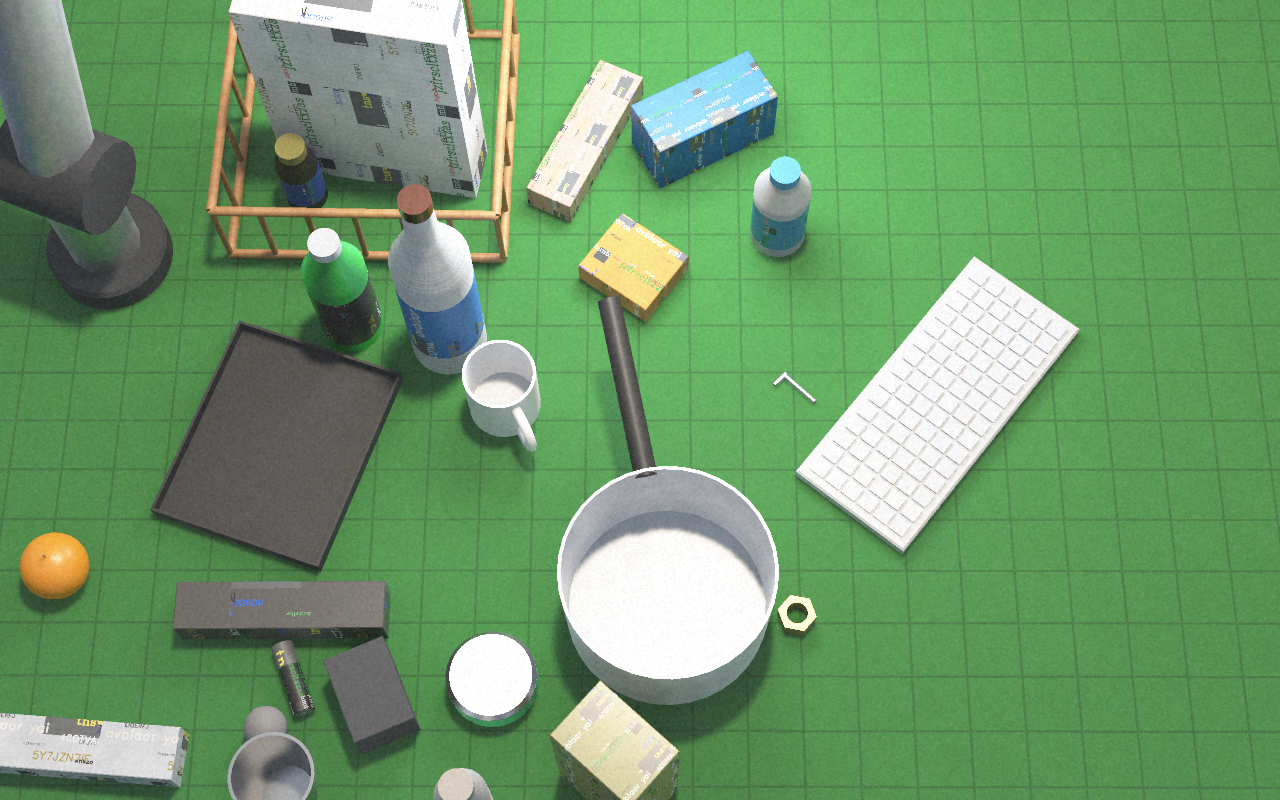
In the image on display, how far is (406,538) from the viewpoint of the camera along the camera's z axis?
5.967 feet

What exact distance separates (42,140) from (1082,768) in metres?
1.11

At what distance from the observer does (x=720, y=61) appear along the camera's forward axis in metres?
2.02

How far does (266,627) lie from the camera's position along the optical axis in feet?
5.73

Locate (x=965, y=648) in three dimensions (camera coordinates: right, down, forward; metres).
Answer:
(0.309, 0.236, 1.773)

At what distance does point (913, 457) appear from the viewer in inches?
71.96

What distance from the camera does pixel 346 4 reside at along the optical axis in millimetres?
1704

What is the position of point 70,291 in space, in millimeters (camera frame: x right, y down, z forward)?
(-576, -110, 1890)

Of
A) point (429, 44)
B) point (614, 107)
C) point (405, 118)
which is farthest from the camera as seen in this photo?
point (614, 107)

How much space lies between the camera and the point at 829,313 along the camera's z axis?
1.91 metres

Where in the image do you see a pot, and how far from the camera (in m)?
[664,566], 1.802 m

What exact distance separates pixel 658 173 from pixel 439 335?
0.31m

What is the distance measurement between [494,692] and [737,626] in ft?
0.79

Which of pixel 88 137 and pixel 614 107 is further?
pixel 614 107

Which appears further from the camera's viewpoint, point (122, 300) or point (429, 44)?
point (122, 300)

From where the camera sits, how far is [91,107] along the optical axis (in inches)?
78.87

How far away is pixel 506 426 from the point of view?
1.83m

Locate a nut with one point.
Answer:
(801, 605)

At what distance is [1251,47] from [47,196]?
1.26m
